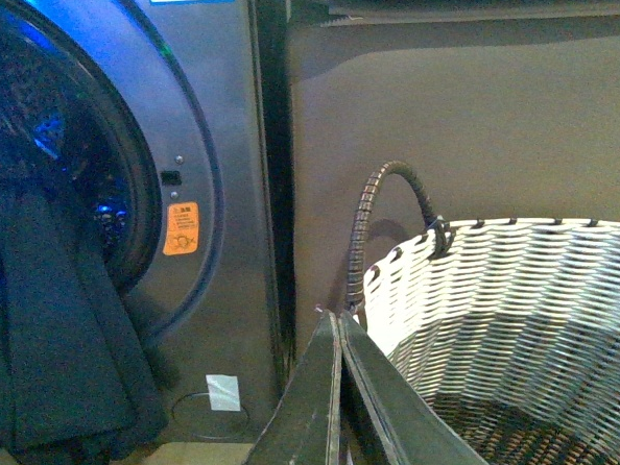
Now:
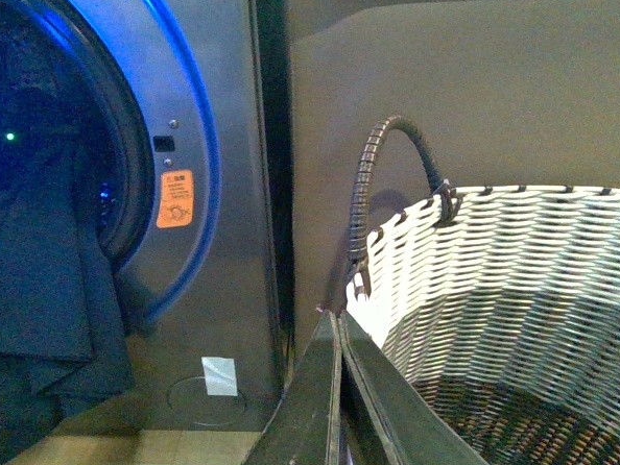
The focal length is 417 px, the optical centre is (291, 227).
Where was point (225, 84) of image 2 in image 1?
[230, 125]
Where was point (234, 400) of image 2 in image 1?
[237, 415]
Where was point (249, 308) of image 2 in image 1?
[252, 329]
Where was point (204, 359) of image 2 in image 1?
[208, 376]
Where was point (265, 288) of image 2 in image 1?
[267, 310]
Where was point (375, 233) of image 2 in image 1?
[371, 271]
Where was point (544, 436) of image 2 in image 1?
[536, 451]
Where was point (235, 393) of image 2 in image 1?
[238, 409]
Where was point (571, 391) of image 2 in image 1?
[561, 409]
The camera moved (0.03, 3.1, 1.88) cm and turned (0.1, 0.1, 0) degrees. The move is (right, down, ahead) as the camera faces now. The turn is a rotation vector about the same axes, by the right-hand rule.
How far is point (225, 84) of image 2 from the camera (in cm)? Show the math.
Same point in image 1: (230, 125)
Lens distortion: small
Corrected for the turn = (230, 125) rotated by (-0.1, -0.1, 0) degrees = (229, 126)
Parallax in y = 126 - 84 = 42 px
Pixels from centre = 126 - 227 = -101 px
Depth = (focal length * move down - pixels from centre * move ahead) / parallax = (417 * 3.1 - (-101) * 1.88) / 42 = (1292.7 - (-189.88)) / 42 = 1482.58 / 42 = 35.3 cm
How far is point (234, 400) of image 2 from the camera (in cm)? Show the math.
Same point in image 1: (237, 415)
Lens distortion: small
Corrected for the turn = (237, 415) rotated by (-0.1, -0.1, 0) degrees = (236, 416)
Parallax in y = 416 - 400 = 16 px
Pixels from centre = 416 - 227 = 189 px
Depth = (focal length * move down - pixels from centre * move ahead) / parallax = (417 * 3.1 - 189 * 1.88) / 16 = (1292.7 - 355.32) / 16 = 937.38 / 16 = 58.6 cm
